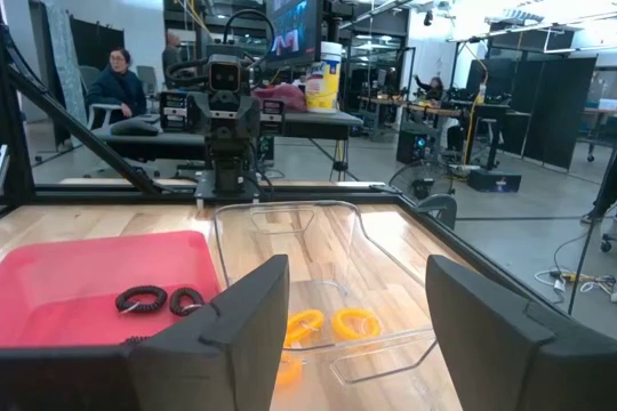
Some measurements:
TCP correction for the red tray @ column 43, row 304 (cm; count right and down as positive) = -31.1, +17.7
the orange keychain @ column 368, row 331 L/R of the jaws = right
fingers-to-orange keychain @ column 368, row 331 vertical offset, gripper frame (cm; use signs: + is down) = +20.1
the orange keychain @ column 368, row 331 offset from the jaw tips along pointing direction (cm) = 22.1
TCP approach distance the red tray (cm) = 23.3
